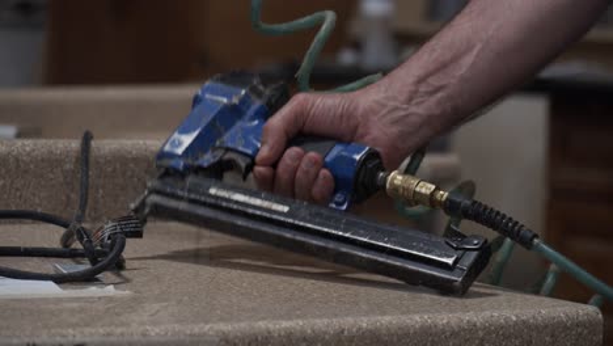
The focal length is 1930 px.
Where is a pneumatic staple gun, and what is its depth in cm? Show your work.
Location: (291, 219)
Opposite edges: (168, 140), (482, 269)
Size in the image = √((482 - 168)² + (269 - 140)²) = 339 px
True size ≈ 34.6 cm
Distance = focal length · true size / size in the image = 1930 · 34.6 / 339 = 197.0 cm
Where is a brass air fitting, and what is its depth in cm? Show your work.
Location: (414, 190)
Opposite edges: (387, 181), (444, 201)
Size in the image = √((444 - 387)² + (201 - 181)²) = 60 px
True size ≈ 6.1 cm
Distance = focal length · true size / size in the image = 1930 · 6.1 / 60 = 196.2 cm
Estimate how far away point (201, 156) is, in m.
2.029
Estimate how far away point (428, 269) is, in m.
1.786
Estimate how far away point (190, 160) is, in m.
2.020
